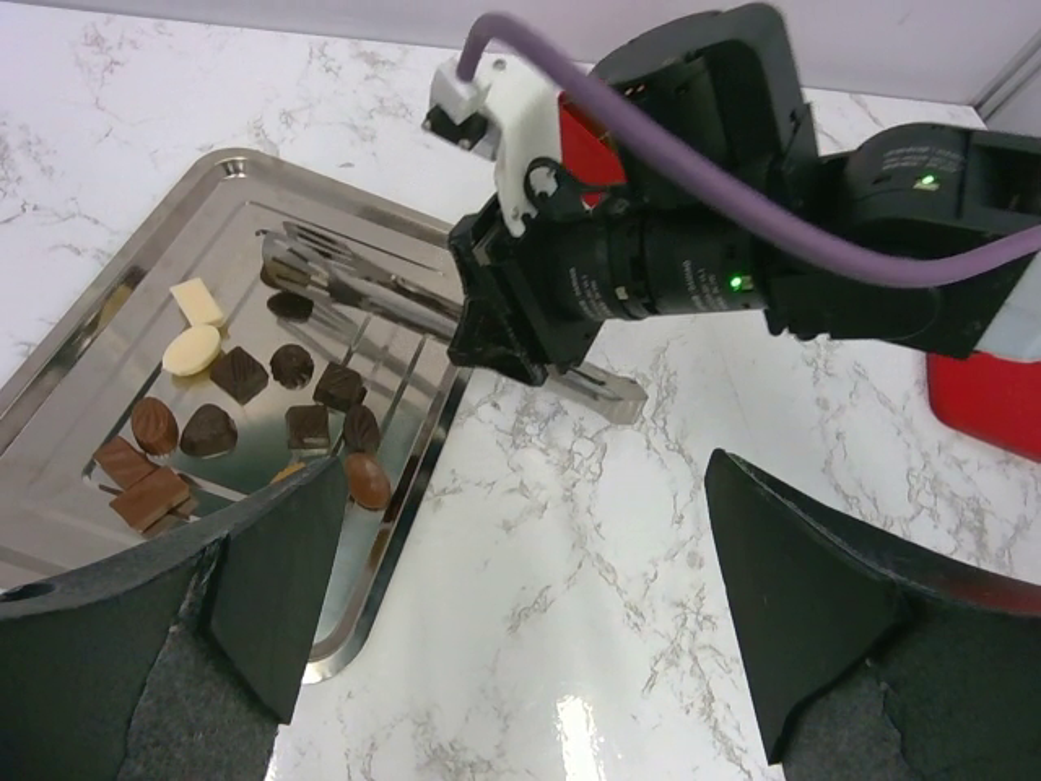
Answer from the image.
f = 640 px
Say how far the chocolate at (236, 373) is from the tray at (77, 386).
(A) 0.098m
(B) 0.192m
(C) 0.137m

A

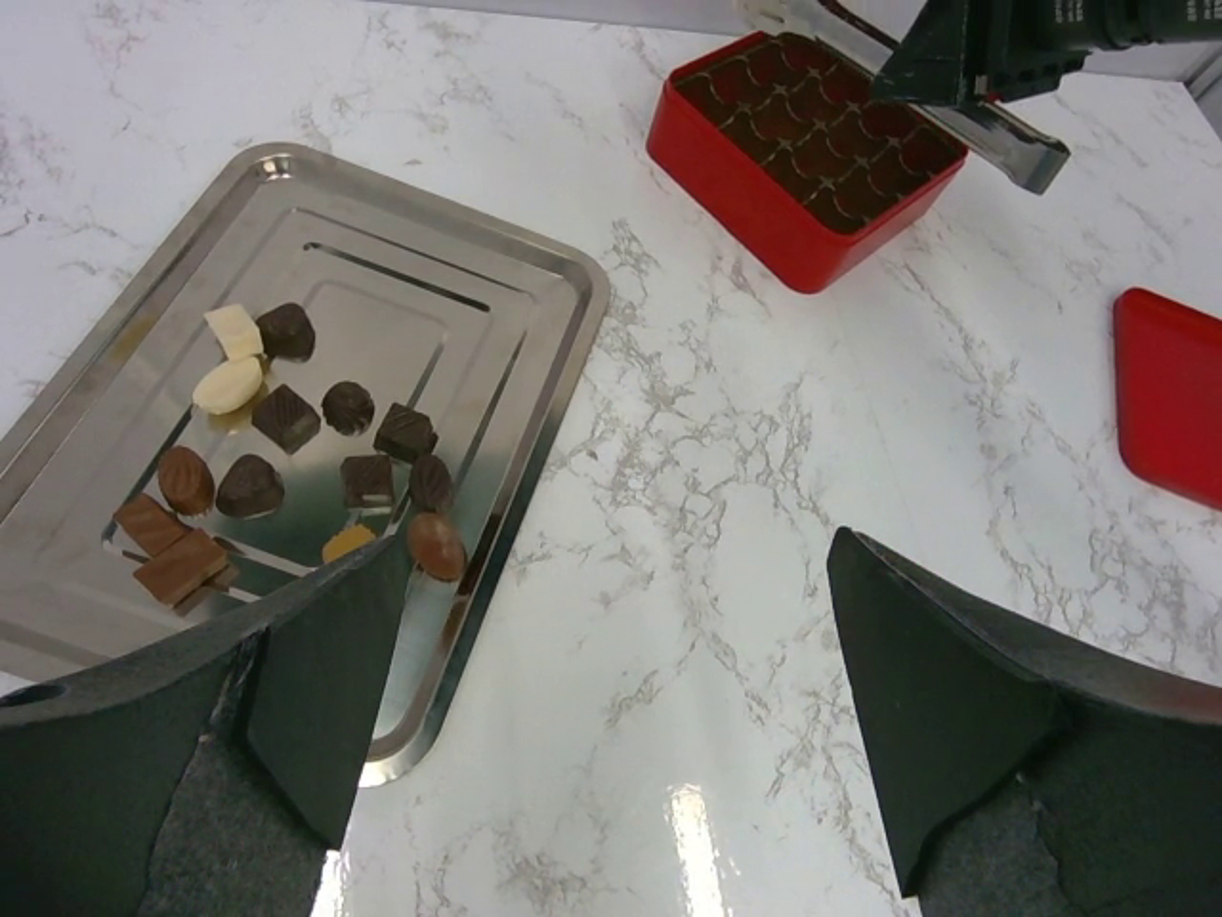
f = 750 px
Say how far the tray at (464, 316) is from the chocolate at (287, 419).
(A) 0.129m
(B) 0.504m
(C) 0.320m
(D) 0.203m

A

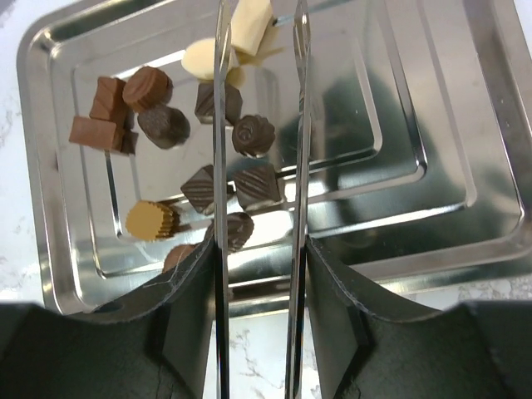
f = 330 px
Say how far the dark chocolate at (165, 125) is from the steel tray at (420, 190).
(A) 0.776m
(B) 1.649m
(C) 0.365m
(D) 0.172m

D

